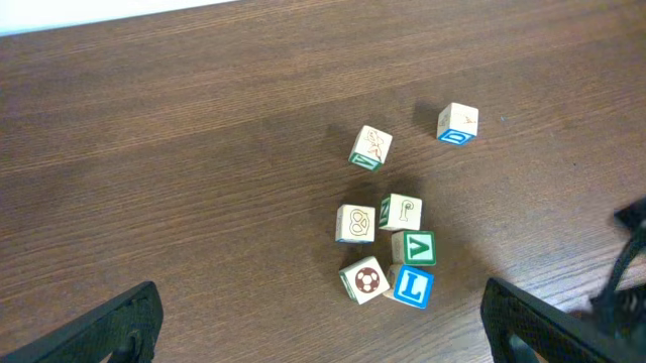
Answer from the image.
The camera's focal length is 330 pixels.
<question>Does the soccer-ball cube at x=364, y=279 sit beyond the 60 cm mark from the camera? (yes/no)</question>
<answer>No</answer>
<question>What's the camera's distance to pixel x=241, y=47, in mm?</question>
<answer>Roughly 356 mm from the viewpoint.</answer>
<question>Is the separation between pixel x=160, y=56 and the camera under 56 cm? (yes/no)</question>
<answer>Yes</answer>
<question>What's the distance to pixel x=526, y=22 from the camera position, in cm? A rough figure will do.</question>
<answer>The camera is 42 cm from pixel x=526, y=22.</answer>
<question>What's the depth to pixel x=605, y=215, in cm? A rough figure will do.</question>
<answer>Pixel x=605, y=215 sits about 36 cm away.</answer>
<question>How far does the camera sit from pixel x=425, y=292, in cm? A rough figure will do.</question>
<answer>That's 28 cm.</answer>
